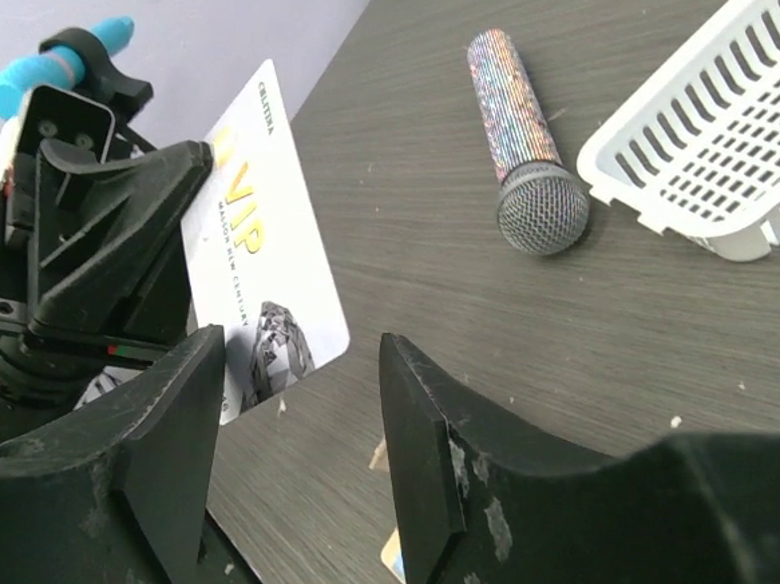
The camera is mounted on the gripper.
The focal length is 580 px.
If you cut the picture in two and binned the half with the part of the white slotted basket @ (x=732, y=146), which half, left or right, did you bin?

right

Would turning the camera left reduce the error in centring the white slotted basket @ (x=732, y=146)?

no

